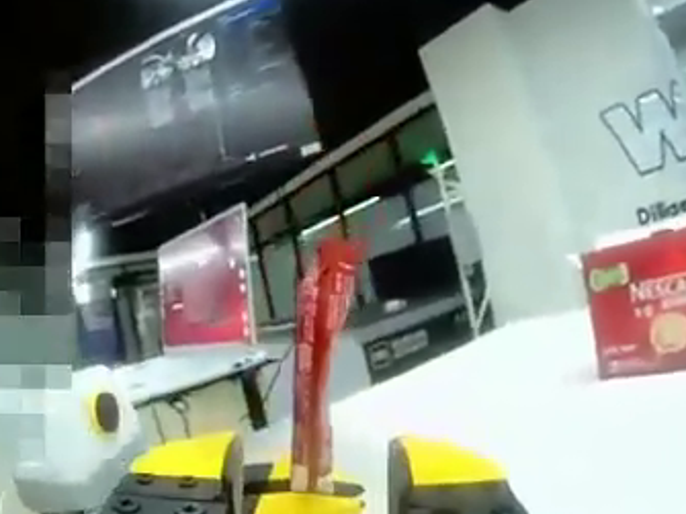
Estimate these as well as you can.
What depth would a depth sensor at the camera report for point x=576, y=230?
[1] 15 ft
[2] 28 ft
[3] 51 ft
[4] 8 ft

[4] 8 ft

What depth would a depth sensor at the camera report for point x=447, y=84?
[1] 2 ft
[2] 20 ft
[3] 9 ft
[4] 5 ft

[3] 9 ft

What depth would a depth sensor at the camera report for point x=625, y=50?
[1] 7 ft
[2] 4 ft
[3] 1 ft
[4] 2 ft

[1] 7 ft

What depth would a depth sensor at the camera report for point x=525, y=189?
[1] 18 ft
[2] 8 ft

[2] 8 ft

What depth would a depth sensor at the camera report for point x=469, y=347?
[1] 3 ft
[2] 1 ft
[3] 2 ft
[4] 6 ft

[1] 3 ft

What depth would a depth sensor at the camera report for point x=297, y=224?
[1] 8 ft
[2] 17 ft

[2] 17 ft

Estimate depth: point x=136, y=21.
[1] 7 ft
[2] 12 ft
[3] 23 ft

[1] 7 ft

